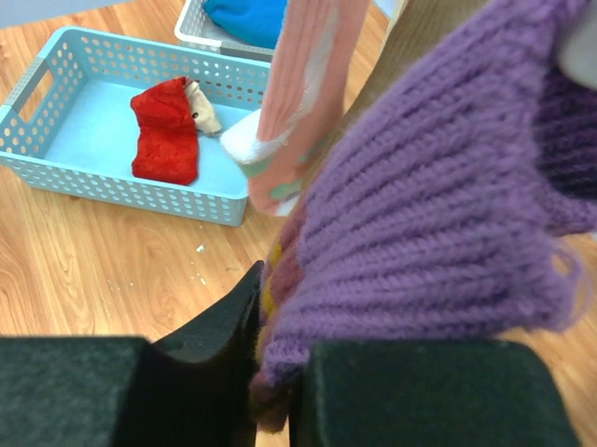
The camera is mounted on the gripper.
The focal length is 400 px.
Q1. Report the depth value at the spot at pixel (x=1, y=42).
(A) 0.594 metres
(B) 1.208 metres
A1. A

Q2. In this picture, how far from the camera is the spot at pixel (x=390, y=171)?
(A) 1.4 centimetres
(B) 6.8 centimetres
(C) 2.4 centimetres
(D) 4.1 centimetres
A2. B

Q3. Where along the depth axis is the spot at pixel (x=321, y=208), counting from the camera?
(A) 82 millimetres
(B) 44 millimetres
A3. A

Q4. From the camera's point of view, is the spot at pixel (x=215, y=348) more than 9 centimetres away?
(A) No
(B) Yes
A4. A

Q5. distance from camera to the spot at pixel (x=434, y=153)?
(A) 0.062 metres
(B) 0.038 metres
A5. A

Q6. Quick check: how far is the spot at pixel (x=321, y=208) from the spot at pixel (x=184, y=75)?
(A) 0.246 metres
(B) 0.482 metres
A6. B

